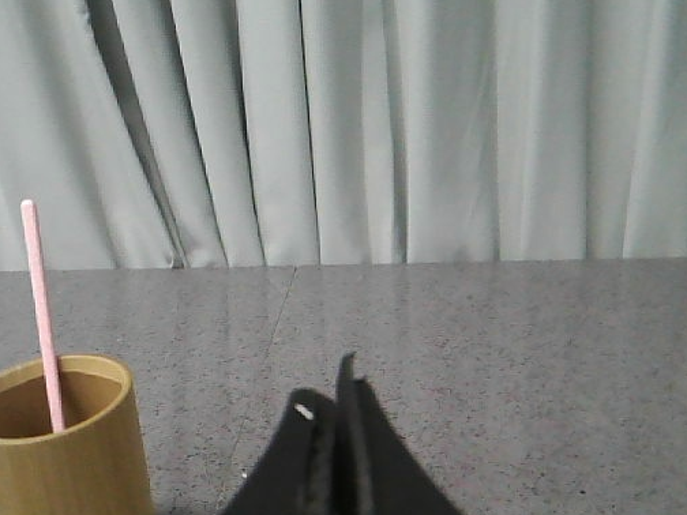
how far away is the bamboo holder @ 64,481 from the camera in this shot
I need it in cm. 30.5 centimeters
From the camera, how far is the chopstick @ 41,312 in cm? 35.9 centimeters
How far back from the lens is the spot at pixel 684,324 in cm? 64.6 centimeters
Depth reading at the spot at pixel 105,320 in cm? 71.3 centimeters
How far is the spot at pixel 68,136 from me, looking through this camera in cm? 80.2 centimeters
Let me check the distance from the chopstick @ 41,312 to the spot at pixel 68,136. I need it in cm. 50.5 centimeters
